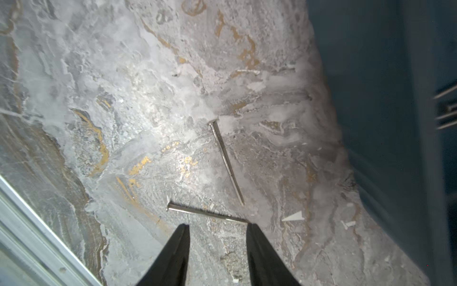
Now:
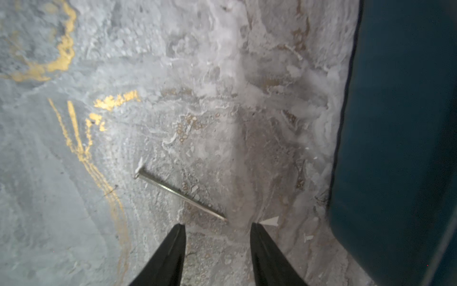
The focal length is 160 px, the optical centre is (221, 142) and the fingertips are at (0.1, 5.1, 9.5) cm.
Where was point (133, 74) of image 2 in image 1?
[140, 147]
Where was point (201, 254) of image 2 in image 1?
[239, 252]
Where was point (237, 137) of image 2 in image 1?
[228, 159]
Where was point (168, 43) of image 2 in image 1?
[151, 119]
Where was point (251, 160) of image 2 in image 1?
[249, 172]
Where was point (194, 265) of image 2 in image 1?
[237, 261]
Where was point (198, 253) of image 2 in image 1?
[236, 251]
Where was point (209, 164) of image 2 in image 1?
[215, 186]
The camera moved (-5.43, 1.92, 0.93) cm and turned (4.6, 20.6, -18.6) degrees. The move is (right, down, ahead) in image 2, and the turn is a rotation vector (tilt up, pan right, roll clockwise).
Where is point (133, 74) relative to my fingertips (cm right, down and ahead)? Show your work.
In image 1: (140, 147)
Lens distortion: small
Corrected for the turn = (140, 147) rotated by (-4.6, -20.6, 18.6) degrees = (50, 118)
Shift in x = 50 − 133 = -83 px
Pixels from centre = 50 − 221 = -171 px
Depth = (focal length × move right − pixels from centre × move ahead) / shift = (160 × (-5.43) − (-171) × 0.93) / (-83) = (-868.8 − (-159.03)) / (-83) = -709.77 / (-83) = 8.6 cm
Right of the camera ≈ -4.7 cm
Down from the camera ≈ -3.4 cm
From the fingertips = (right, down, depth) − fingertips = (-4.7, -3.4, 8.6) − (0.1, 5.1, 9.5) = (-4.8, -8.5, -0.9) cm
If I closed now, would that point be between the fingertips? no
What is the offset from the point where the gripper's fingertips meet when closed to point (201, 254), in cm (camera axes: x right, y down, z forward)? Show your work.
In image 1: (239, 252)
Lens distortion: small
Corrected for the turn = (239, 252) rotated by (-4.6, -20.6, 18.6) degrees = (137, 271)
Shift in x = 137 − 201 = -64 px
Pixels from centre = 137 − 221 = -84 px
Depth = (focal length × move right − pixels from centre × move ahead) / shift = (160 × (-5.43) − (-84) × 0.93) / (-64) = (-868.8 − (-78.12)) / (-64) = -790.68 / (-64) = 12.4 cm
Right of the camera ≈ -1.6 cm
Down from the camera ≈ 8.1 cm
From the fingertips = (right, down, depth) − fingertips = (-1.6, 8.1, 12.4) − (0.1, 5.1, 9.5) = (-1.7, 3.0, 2.9) cm
If I closed now, would that point be between the fingertips? no
